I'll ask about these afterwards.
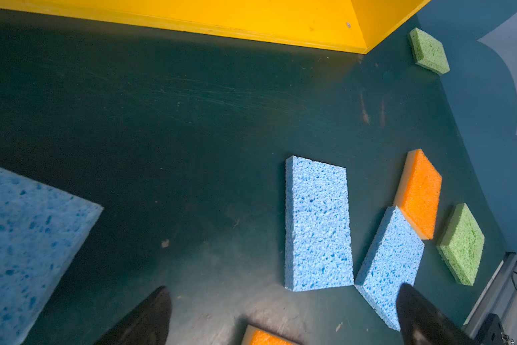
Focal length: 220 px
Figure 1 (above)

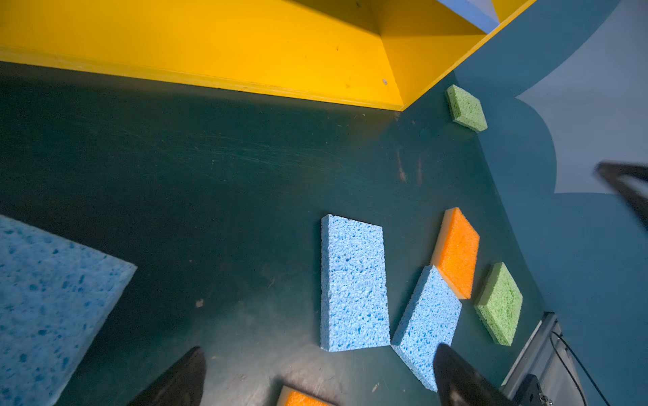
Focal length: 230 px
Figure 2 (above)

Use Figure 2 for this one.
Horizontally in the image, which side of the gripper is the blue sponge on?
Left.

